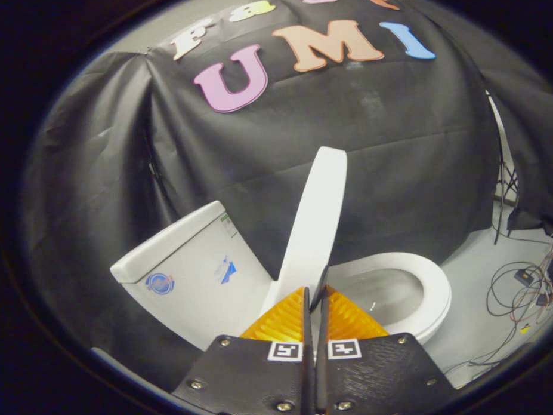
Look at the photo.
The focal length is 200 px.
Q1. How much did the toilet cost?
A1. Can't tell from the photo

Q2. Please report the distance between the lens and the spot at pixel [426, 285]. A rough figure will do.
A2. 29 centimeters.

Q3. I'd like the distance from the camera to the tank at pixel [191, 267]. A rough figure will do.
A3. 34 centimeters.

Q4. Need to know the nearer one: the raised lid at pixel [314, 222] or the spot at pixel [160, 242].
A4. The raised lid at pixel [314, 222].

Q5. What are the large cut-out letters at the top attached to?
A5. The letters are on a dark cloth hanging behind the toilet.

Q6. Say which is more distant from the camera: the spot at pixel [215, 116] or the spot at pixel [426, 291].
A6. The spot at pixel [215, 116].

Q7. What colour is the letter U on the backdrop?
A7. Pinkish purple

